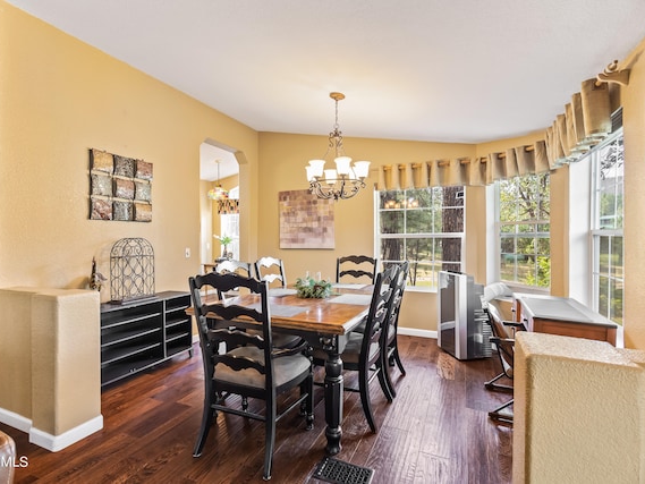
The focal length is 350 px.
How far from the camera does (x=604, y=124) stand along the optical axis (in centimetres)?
220

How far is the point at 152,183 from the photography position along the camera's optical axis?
347 centimetres

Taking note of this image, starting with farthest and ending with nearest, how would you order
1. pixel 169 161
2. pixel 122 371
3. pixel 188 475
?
pixel 169 161
pixel 122 371
pixel 188 475

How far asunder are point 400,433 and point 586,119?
2.30 m

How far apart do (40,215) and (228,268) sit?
1424 millimetres

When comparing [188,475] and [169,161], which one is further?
[169,161]

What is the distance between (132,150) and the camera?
128 inches

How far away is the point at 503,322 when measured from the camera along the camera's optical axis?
2482 millimetres

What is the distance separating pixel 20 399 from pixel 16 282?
2.55 ft

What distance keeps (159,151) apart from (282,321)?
97.4 inches

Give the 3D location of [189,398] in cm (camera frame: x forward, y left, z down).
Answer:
(274, 105, 124)

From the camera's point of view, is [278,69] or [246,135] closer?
[278,69]

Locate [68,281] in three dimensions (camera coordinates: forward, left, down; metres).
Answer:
(2.72, 2.03, 0.32)

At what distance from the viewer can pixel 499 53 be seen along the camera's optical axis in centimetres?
225

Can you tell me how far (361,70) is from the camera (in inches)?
106

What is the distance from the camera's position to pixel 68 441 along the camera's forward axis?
206cm

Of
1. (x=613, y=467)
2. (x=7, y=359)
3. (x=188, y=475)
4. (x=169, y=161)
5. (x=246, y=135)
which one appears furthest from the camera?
(x=246, y=135)

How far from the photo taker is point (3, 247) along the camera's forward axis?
7.51 ft

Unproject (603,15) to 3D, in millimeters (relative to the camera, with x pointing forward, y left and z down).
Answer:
(1774, -1374, -1111)

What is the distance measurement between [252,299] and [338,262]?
1.44 meters

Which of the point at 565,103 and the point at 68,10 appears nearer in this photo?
the point at 68,10

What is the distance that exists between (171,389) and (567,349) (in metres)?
2.85

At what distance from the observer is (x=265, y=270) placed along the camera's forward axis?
5.08 metres
